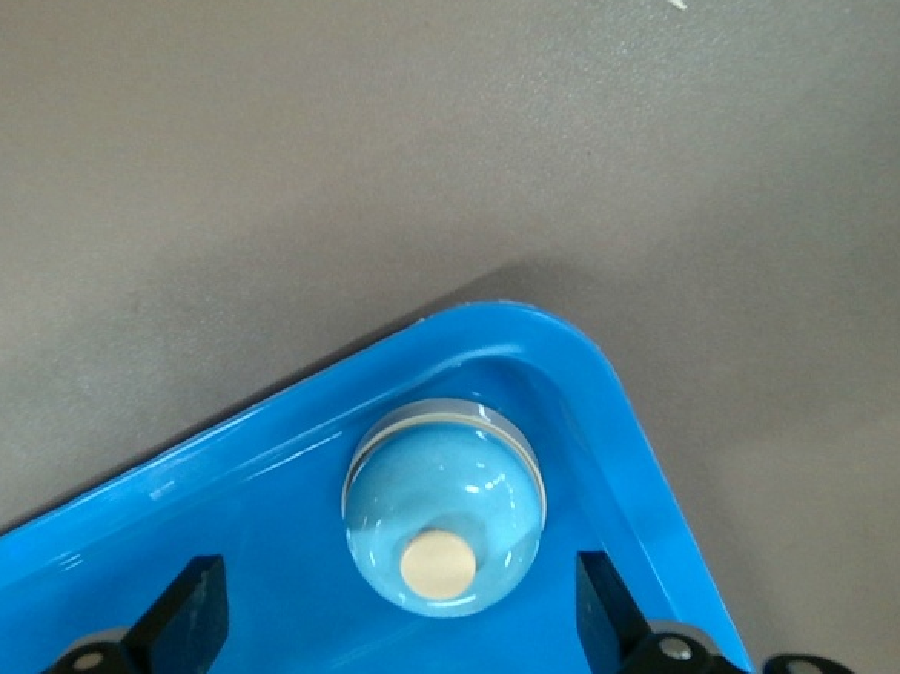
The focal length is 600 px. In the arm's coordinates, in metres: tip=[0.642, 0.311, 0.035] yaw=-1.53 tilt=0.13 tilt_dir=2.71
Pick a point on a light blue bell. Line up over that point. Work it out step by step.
Light blue bell: at (444, 504)
Where the gripper would land: (400, 564)
Offset right in the picture ≈ 0.012 m
Offset up in the picture ≈ 0.018 m
Picture right, in the arm's axes = (cos(yaw), sin(yaw)) = (cos(-1.53), sin(-1.53)) = (0.041, -0.999)
Picture up, in the arm's axes = (-sin(yaw), cos(yaw)) = (0.999, 0.041)
Move = offset right · picture right + offset up · picture up = 0.012 · (0.041, -0.999) + 0.018 · (0.999, 0.041) = (0.018, -0.011) m
Target = tip + move = (0.642, 0.311) + (0.018, -0.011) = (0.660, 0.300) m
Length of the move = √(0.018² + (-0.011)²) = 0.021 m
Lined up before moving (within 0.02 m)? 0.021 ≥ 0.02, so no
